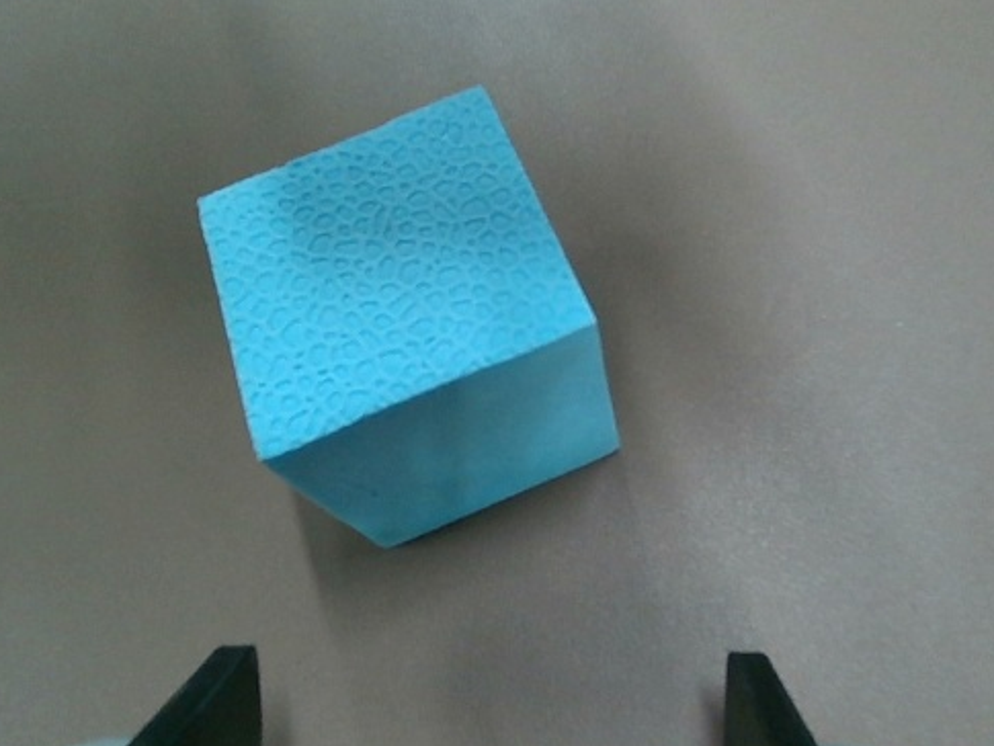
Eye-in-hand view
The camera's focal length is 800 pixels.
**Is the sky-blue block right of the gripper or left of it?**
left

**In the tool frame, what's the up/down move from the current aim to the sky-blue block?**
up 72mm

